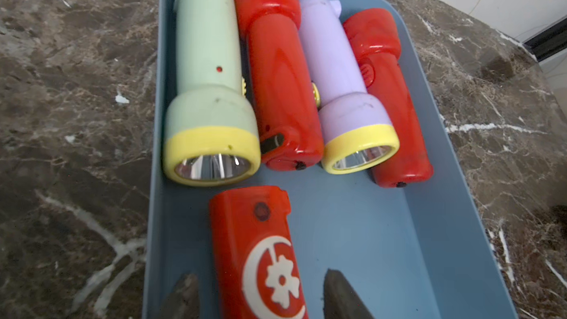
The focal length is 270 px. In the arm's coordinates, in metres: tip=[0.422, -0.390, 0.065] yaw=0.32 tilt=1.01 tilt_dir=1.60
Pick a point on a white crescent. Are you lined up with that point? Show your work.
White crescent: at (253, 286)
Where the gripper would land if lowered vertically: (248, 287)
Error right in the image ≈ 0.002 m
Error up in the image ≈ 0.000 m
Image right, in the arm's axes = (cos(yaw), sin(yaw)) = (cos(0.32), sin(0.32)) = (0.949, 0.315)
Image up, in the arm's axes = (-sin(yaw), cos(yaw)) = (-0.315, 0.949)
Move = error right × image right + error up × image up = 0.002 × (0.949, 0.315) + 0.000 × (-0.315, 0.949) = (0.002, 0.001) m
Target = tip + move = (0.422, -0.390) + (0.002, 0.001) = (0.424, -0.389) m
Length of the move = √(0.002² + 0.001²) = 0.002 m
Lined up (within 0.02 m)? 0.002 < 0.02, so yes
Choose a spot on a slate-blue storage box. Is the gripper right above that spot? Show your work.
Slate-blue storage box: at (359, 248)
Where the gripper would land if lowered vertically: (248, 287)
Error right in the image ≈ 0.087 m
Error up in the image ≈ 0.020 m
Image right, in the arm's axes = (cos(yaw), sin(yaw)) = (cos(0.32), sin(0.32)) = (0.949, 0.315)
Image up, in the arm's axes = (-sin(yaw), cos(yaw)) = (-0.315, 0.949)
Move = error right × image right + error up × image up = 0.087 × (0.949, 0.315) + 0.020 × (-0.315, 0.949) = (0.076, 0.046) m
Target = tip + move = (0.422, -0.390) + (0.076, 0.046) = (0.498, -0.344) m
Length of the move = √(0.076² + 0.046²) = 0.089 m
Lined up (within 0.02 m)? 0.089 ≥ 0.02, so no
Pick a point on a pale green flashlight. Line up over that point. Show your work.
Pale green flashlight: at (207, 81)
Where the gripper would land if lowered vertically: (248, 287)
Error right in the image ≈ -0.024 m
Error up in the image ≈ 0.082 m
Image right, in the arm's axes = (cos(yaw), sin(yaw)) = (cos(0.32), sin(0.32)) = (0.949, 0.315)
Image up, in the arm's axes = (-sin(yaw), cos(yaw)) = (-0.315, 0.949)
Move = error right × image right + error up × image up = -0.024 × (0.949, 0.315) + 0.082 × (-0.315, 0.949) = (-0.049, 0.070) m
Target = tip + move = (0.422, -0.390) + (-0.049, 0.070) = (0.373, -0.320) m
Length of the move = √((-0.049)² + 0.070²) = 0.085 m
Already lined up (within 0.02 m)? 0.085 ≥ 0.02, so no
